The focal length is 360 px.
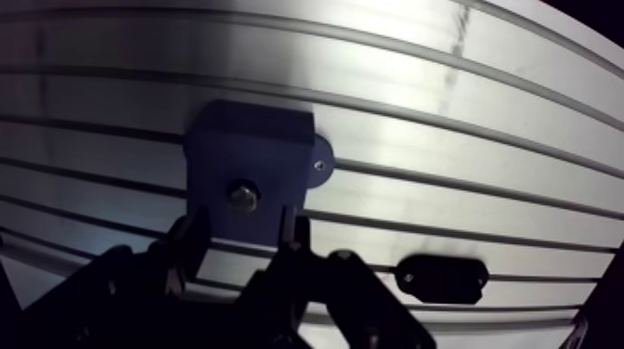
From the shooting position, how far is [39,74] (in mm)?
240

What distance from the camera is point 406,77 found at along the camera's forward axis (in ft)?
0.819

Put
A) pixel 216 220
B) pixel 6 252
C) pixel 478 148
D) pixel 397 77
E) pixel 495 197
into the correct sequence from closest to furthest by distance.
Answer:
pixel 216 220 → pixel 397 77 → pixel 478 148 → pixel 495 197 → pixel 6 252

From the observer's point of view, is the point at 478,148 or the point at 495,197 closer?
the point at 478,148

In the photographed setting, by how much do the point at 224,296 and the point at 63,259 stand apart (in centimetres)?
20.0

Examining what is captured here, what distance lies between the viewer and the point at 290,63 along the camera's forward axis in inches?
9.69

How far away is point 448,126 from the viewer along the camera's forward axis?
271 millimetres

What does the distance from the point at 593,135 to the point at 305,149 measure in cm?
29.1

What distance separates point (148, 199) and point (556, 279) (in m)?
0.469

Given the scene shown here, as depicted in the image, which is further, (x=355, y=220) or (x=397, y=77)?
(x=355, y=220)

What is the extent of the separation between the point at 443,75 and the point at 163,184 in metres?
0.245

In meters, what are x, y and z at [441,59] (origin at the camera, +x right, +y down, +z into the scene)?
(0.102, -0.095, 0.248)

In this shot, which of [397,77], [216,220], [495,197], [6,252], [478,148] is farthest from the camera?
[6,252]

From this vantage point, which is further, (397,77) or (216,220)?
(397,77)

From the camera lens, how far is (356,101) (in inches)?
10.42

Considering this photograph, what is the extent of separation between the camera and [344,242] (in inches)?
12.48

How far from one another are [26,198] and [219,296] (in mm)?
244

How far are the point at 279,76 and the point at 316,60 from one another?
2.9cm

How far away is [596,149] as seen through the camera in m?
0.271

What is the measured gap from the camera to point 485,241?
31.9 centimetres

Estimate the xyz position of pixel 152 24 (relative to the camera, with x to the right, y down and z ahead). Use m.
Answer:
(-0.117, -0.120, 0.229)

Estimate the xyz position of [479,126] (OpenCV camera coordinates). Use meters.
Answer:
(0.143, -0.048, 0.270)

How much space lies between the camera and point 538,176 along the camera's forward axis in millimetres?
285
